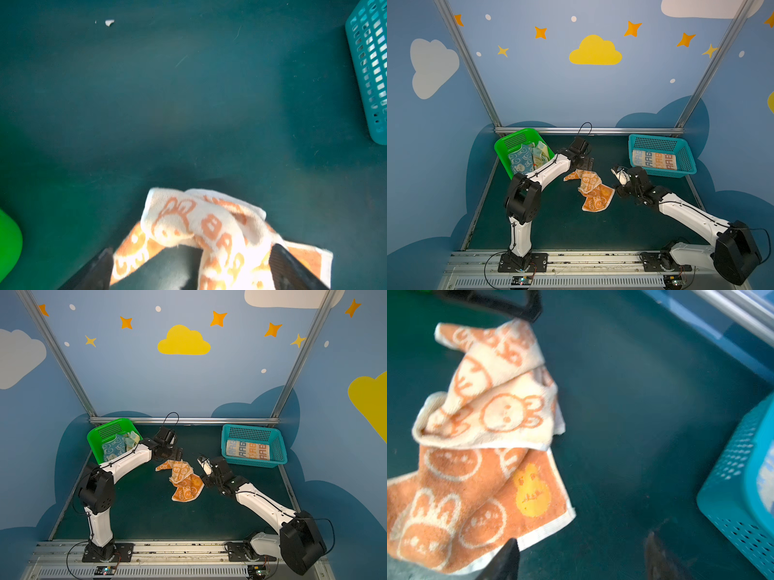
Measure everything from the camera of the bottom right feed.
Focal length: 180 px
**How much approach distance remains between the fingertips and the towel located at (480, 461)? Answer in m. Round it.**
approx. 0.11 metres

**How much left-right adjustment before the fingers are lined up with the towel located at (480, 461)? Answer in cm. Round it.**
left: 10 centimetres

